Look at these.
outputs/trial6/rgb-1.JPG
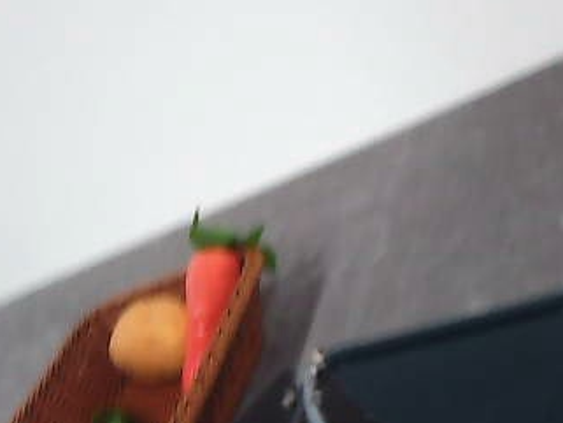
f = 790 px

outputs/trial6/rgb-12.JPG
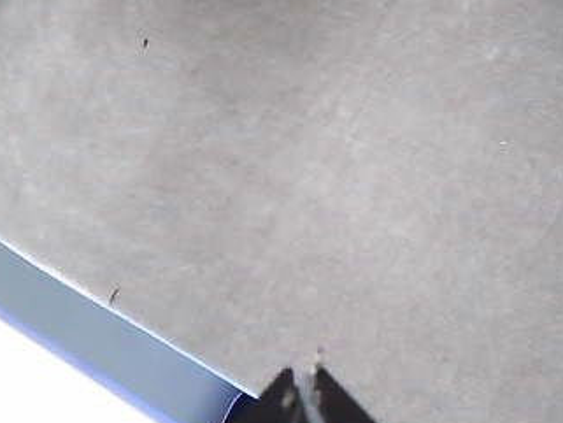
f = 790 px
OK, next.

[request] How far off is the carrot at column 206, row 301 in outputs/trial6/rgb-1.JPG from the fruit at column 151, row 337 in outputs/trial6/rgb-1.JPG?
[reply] From the fruit at column 151, row 337 in outputs/trial6/rgb-1.JPG to the carrot at column 206, row 301 in outputs/trial6/rgb-1.JPG it is 5.3 cm.
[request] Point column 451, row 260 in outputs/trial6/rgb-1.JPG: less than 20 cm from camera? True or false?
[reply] False
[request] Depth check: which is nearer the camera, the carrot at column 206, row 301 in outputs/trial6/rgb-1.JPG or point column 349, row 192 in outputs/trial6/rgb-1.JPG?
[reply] Comparing the carrot at column 206, row 301 in outputs/trial6/rgb-1.JPG and point column 349, row 192 in outputs/trial6/rgb-1.JPG, the smaller distance from the camera belongs to the carrot at column 206, row 301 in outputs/trial6/rgb-1.JPG.
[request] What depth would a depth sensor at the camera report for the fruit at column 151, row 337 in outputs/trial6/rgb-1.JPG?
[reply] Along the camera's viewing axis, the fruit at column 151, row 337 in outputs/trial6/rgb-1.JPG is 57.9 cm out.
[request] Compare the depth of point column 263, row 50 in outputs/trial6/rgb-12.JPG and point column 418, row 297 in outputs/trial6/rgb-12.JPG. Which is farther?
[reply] Comparing point column 418, row 297 in outputs/trial6/rgb-12.JPG and point column 263, row 50 in outputs/trial6/rgb-12.JPG, the more distant object is point column 263, row 50 in outputs/trial6/rgb-12.JPG.
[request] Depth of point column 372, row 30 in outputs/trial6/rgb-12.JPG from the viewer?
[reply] The z-distance from the camera to point column 372, row 30 in outputs/trial6/rgb-12.JPG is 43.5 cm.
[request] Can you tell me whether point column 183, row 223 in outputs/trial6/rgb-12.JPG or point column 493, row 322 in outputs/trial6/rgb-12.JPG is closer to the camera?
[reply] The nearer to the camera, of point column 183, row 223 in outputs/trial6/rgb-12.JPG and point column 493, row 322 in outputs/trial6/rgb-12.JPG, is point column 493, row 322 in outputs/trial6/rgb-12.JPG.
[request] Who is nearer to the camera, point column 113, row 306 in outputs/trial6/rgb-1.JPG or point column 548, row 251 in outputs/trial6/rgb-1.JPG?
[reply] Between point column 113, row 306 in outputs/trial6/rgb-1.JPG and point column 548, row 251 in outputs/trial6/rgb-1.JPG, the one that comes first in depth is point column 548, row 251 in outputs/trial6/rgb-1.JPG.
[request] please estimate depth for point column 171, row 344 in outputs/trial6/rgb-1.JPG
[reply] The distance between the camera and point column 171, row 344 in outputs/trial6/rgb-1.JPG comes out to 57.4 cm.
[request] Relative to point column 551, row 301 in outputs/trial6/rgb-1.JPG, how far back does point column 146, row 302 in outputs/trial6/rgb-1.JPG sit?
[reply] The additional distance from the camera to point column 146, row 302 in outputs/trial6/rgb-1.JPG, beyond point column 551, row 301 in outputs/trial6/rgb-1.JPG, is 15.3 cm.
